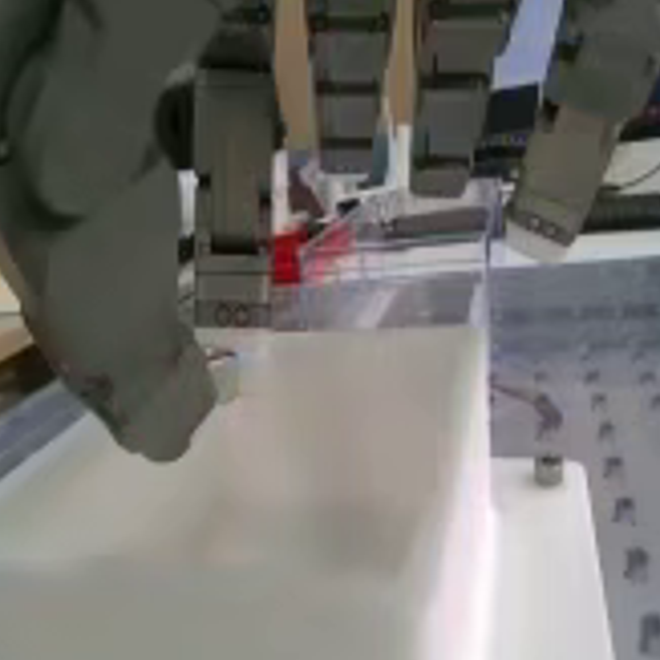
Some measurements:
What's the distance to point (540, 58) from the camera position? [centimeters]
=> 101.7cm
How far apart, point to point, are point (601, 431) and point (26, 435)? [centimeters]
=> 31.5cm
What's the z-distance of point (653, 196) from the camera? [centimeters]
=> 89.0cm
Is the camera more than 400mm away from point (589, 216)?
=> Yes
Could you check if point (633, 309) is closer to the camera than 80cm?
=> Yes
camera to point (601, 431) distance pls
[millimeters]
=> 246mm
